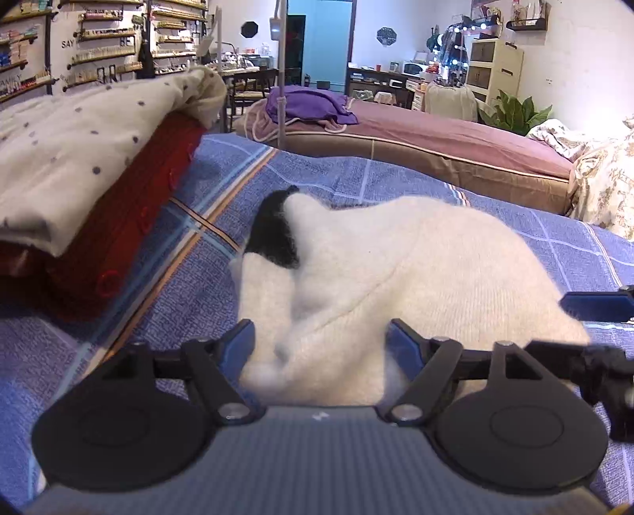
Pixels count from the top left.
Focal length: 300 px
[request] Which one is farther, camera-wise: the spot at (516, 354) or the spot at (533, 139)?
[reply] The spot at (533, 139).
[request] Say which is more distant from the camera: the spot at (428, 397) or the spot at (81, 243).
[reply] The spot at (81, 243).
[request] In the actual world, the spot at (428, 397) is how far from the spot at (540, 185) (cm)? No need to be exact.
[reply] 109 cm.
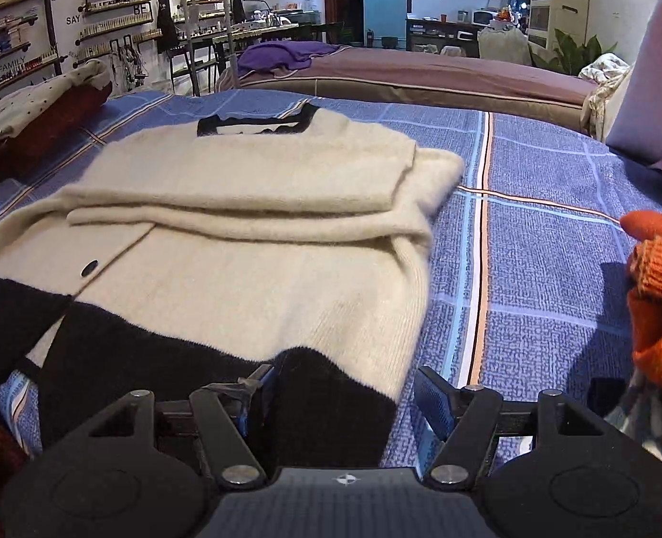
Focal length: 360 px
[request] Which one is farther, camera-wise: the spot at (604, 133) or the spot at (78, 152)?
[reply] The spot at (604, 133).
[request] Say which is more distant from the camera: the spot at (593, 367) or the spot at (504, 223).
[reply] The spot at (504, 223).
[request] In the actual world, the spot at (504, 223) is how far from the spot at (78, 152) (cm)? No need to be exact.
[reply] 64 cm.
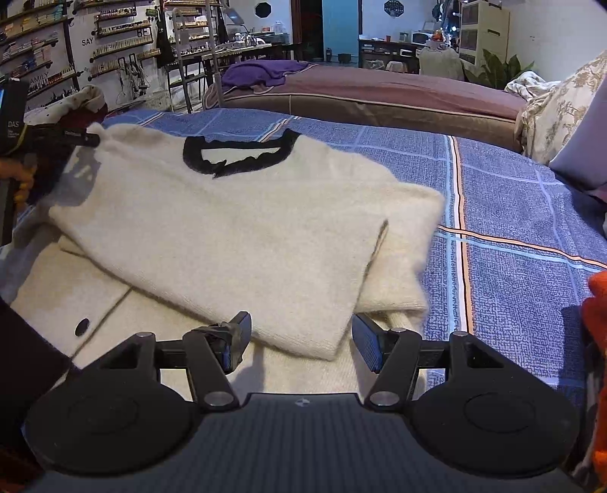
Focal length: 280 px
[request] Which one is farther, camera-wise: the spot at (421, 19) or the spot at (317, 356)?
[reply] The spot at (421, 19).
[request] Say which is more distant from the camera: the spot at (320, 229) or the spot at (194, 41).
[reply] The spot at (194, 41).
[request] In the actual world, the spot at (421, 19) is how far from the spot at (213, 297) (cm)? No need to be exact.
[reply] 605 cm.
